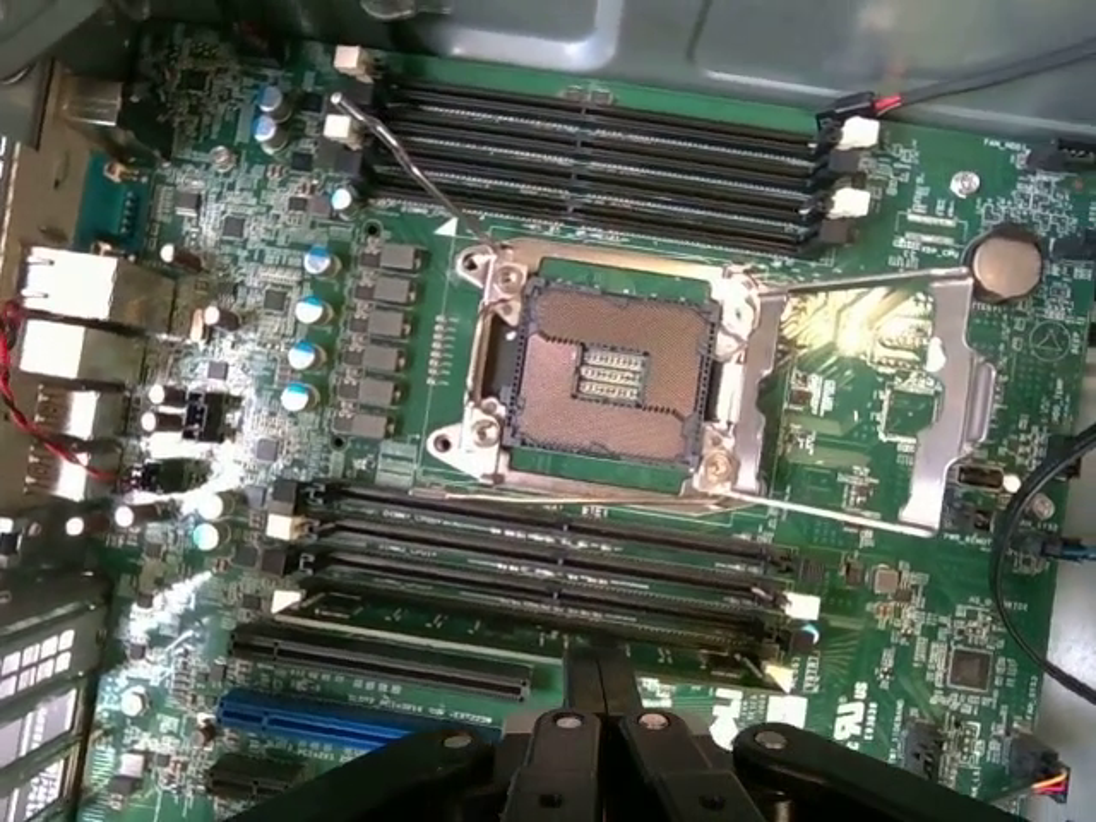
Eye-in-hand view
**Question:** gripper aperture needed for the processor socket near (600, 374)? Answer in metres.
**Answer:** Probably around 0.057 meters.

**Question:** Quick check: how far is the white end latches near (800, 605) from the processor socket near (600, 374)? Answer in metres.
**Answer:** About 0.087 meters apart.

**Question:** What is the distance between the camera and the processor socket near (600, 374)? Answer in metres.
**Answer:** About 0.205 meters.

